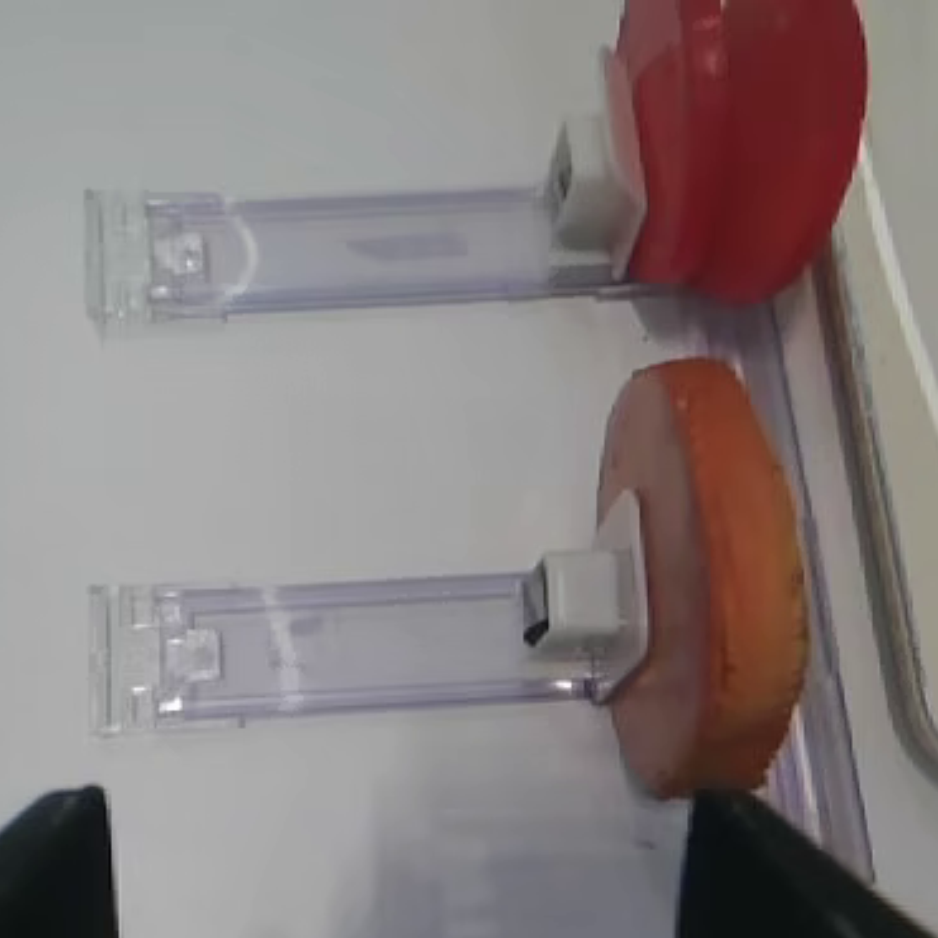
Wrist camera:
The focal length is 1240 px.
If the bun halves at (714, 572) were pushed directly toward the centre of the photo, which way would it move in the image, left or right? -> left
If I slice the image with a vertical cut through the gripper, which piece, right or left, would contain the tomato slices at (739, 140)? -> right
